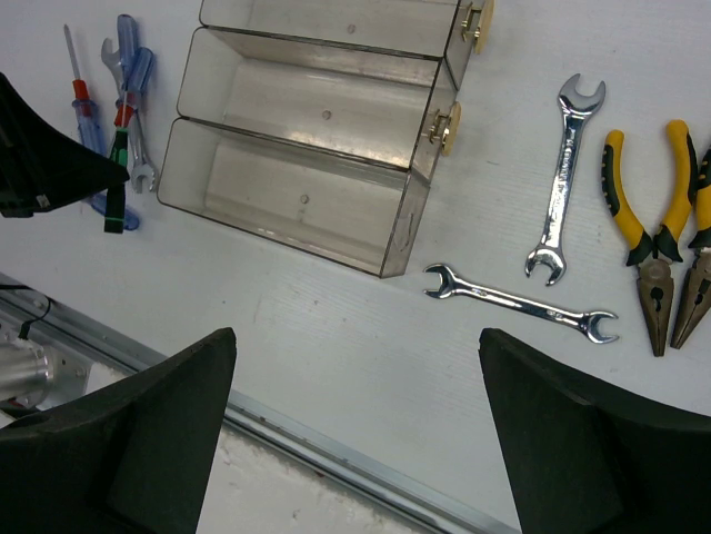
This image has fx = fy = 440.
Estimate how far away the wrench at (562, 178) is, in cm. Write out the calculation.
Real size: about 12.7 cm
Edge pixels: (544, 262), (582, 94)
Apparent size = sqrt((582 - 544)^2 + (262 - 94)^2) = 172 px
Distance from the camera = focal length * real size / apparent size = 440 * 12.7 / 172 = 32.5 cm
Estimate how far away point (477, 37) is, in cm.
31.7
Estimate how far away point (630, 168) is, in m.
0.31
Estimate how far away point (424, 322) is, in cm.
36.3
